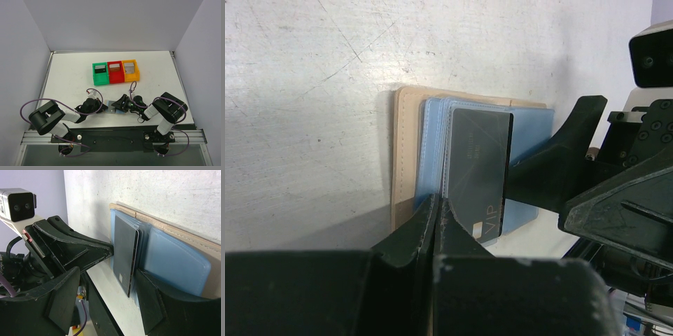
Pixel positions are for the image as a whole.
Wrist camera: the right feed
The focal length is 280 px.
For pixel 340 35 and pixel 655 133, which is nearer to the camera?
pixel 340 35

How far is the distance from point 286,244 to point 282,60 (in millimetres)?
69

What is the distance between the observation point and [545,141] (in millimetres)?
223

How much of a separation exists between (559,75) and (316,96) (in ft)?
0.754

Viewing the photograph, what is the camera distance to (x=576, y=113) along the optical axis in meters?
0.223

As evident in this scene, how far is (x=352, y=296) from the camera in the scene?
0.105ft

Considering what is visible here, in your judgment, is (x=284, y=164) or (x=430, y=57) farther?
(x=430, y=57)

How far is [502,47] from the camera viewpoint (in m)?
0.192

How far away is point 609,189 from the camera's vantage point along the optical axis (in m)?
0.134

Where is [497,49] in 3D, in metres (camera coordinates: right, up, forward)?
(0.034, 0.083, 0.188)

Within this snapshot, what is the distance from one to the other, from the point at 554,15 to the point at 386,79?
0.192 meters

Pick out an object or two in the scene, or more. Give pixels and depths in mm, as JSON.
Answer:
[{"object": "blue pocket", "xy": [533, 126], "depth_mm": 205}, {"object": "dark card", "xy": [479, 168], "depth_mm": 165}]

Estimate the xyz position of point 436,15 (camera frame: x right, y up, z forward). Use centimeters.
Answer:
(-0.6, 8.3, 14.6)

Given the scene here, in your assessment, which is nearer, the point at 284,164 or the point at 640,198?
the point at 284,164

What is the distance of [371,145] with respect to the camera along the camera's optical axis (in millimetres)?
127

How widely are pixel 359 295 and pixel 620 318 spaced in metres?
0.826

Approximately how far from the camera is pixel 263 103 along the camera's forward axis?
95mm

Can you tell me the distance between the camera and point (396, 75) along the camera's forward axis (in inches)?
5.22
